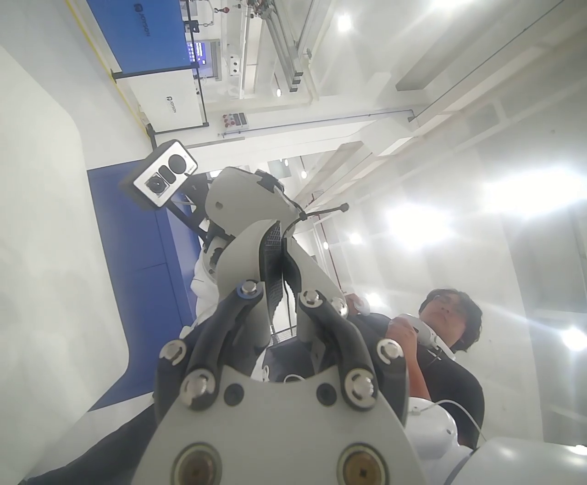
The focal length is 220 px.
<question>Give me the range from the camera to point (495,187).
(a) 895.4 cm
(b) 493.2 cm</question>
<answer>(b) 493.2 cm</answer>
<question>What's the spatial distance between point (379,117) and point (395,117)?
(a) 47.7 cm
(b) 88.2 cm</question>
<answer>(a) 47.7 cm</answer>
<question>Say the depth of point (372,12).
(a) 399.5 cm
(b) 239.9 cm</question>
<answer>(a) 399.5 cm</answer>
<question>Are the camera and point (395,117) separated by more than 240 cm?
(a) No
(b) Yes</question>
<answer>(b) Yes</answer>
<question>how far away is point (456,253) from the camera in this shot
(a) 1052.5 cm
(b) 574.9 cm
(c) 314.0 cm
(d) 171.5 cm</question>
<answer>(b) 574.9 cm</answer>
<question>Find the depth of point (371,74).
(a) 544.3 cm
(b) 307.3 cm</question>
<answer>(a) 544.3 cm</answer>
